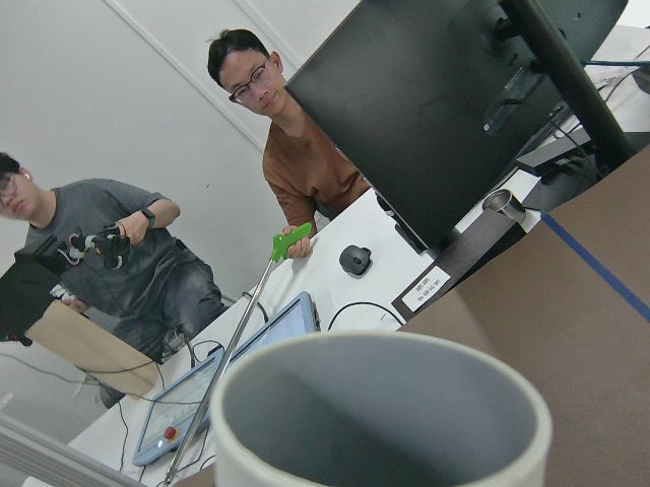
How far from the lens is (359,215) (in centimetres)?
121.2

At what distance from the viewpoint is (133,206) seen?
1.474 metres

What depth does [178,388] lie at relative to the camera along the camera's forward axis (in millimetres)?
1113

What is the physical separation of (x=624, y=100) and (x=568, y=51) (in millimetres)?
317

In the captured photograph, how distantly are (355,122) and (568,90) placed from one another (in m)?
0.308

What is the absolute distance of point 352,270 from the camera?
1012 mm

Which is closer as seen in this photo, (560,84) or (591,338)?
(591,338)

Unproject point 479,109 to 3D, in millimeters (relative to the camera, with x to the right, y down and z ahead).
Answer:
(198, -172, 606)

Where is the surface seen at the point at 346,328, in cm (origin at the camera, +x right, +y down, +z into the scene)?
(4.0, 16.8, 91.1)

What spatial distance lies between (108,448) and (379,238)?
2.790 feet

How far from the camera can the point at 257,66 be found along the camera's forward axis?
3.652 ft

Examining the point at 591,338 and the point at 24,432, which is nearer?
the point at 591,338

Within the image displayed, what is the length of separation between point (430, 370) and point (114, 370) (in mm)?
1191

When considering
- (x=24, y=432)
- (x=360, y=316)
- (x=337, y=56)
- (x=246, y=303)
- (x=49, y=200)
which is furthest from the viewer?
(x=49, y=200)

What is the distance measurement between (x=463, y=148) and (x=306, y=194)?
0.823 meters

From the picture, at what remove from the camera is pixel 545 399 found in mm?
451

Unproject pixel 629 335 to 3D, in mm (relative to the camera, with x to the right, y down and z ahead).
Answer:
(288, 89, 445)

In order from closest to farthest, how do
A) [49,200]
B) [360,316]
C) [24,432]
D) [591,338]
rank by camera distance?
[591,338], [24,432], [360,316], [49,200]

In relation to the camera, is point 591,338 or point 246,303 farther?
point 246,303

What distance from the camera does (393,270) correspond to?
951 mm

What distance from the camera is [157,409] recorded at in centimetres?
111.3

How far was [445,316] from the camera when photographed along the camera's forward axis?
61.5 centimetres

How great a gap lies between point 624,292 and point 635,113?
1.612 feet
